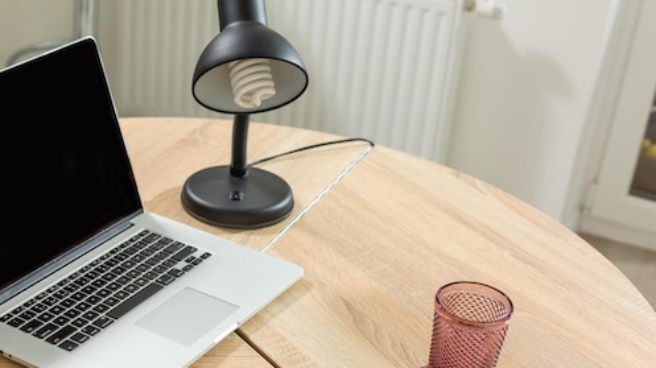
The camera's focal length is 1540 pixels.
**Question:** Estimate the distance from the camera to the laptop seen at column 62, row 231. Use cm. A rough figure will do.
**Answer:** Around 156 centimeters

